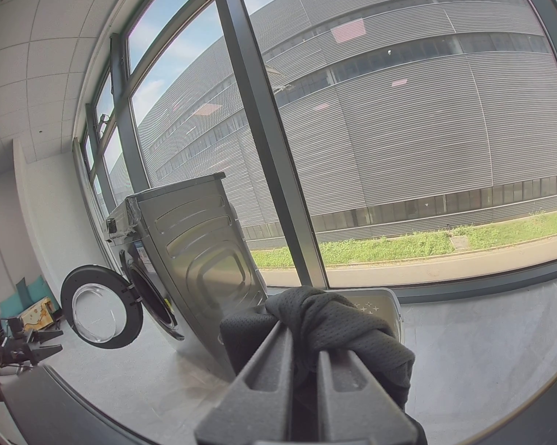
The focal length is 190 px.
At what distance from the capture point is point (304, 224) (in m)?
0.937

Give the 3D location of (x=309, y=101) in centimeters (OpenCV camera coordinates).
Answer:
(12.9, -53.8, 74.3)

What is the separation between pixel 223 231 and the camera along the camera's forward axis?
763 mm

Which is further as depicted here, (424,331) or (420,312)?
(420,312)

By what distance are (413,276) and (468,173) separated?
1.833 feet

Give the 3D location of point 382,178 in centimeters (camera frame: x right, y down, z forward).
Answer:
(44.2, -18.9, 72.6)

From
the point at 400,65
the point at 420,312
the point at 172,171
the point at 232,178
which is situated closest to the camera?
the point at 400,65

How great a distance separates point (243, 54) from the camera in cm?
67.2

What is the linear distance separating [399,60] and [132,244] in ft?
3.840

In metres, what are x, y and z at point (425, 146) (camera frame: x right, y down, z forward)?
(0.576, -0.304, 0.590)

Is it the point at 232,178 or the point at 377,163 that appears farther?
the point at 232,178

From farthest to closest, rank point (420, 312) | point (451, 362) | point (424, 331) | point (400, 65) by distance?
point (420, 312) → point (424, 331) → point (400, 65) → point (451, 362)

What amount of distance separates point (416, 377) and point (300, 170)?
1.000 metres

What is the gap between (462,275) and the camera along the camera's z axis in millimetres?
669

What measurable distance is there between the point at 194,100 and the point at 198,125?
17.5 centimetres

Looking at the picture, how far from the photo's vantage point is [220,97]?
955 millimetres

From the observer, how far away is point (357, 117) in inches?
26.70

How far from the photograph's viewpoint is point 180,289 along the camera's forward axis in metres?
0.567

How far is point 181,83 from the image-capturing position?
107.8 centimetres

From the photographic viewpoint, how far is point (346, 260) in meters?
0.966

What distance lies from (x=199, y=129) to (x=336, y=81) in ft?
2.900

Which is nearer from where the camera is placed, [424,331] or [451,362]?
[451,362]

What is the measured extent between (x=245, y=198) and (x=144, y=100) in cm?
145.1
